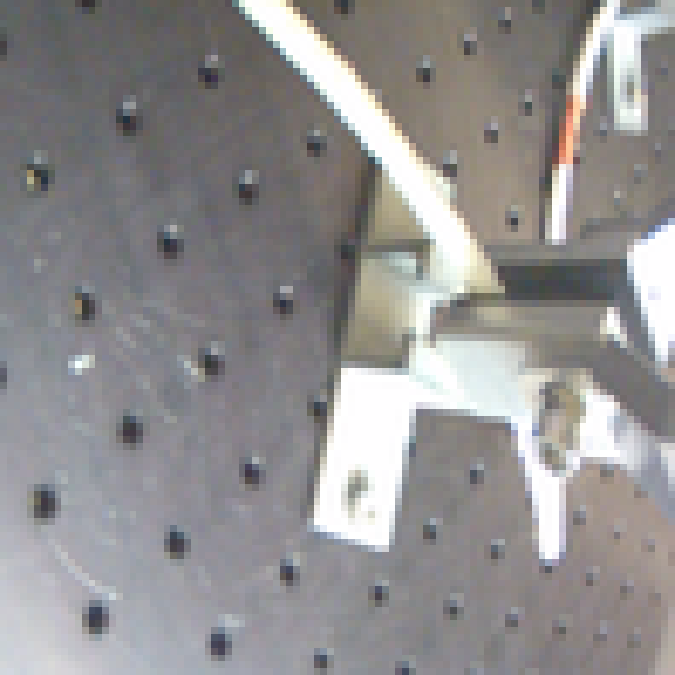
Estimate the real-world distance between pixel (426,426) and pixel (617,71). around 6.3 in
How far is pixel (637,44) from me, looking through this camera? around 12.1 in
Tell me the distance between the camera and pixel (30,330). around 5.8 in
Which of pixel (426,426) and pixel (657,582) is at the front, depth-wise? pixel (426,426)
What's the depth of pixel (276,132) in this frame? around 7.4 in
Answer this for the image: pixel (473,671) closer to the camera than pixel (617,71)? (Y/N) Y
